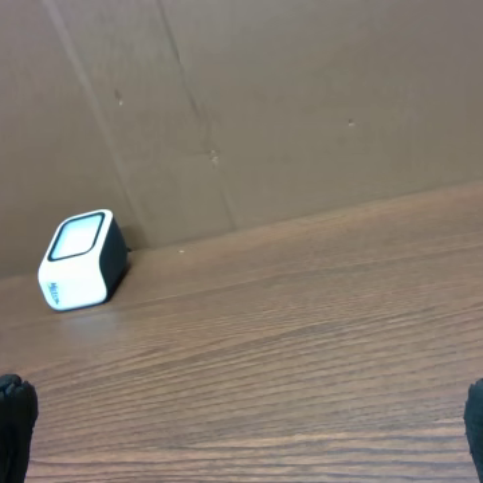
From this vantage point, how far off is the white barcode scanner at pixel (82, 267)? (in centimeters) 54.7 cm.
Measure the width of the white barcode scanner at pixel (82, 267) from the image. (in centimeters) 11.9 cm.
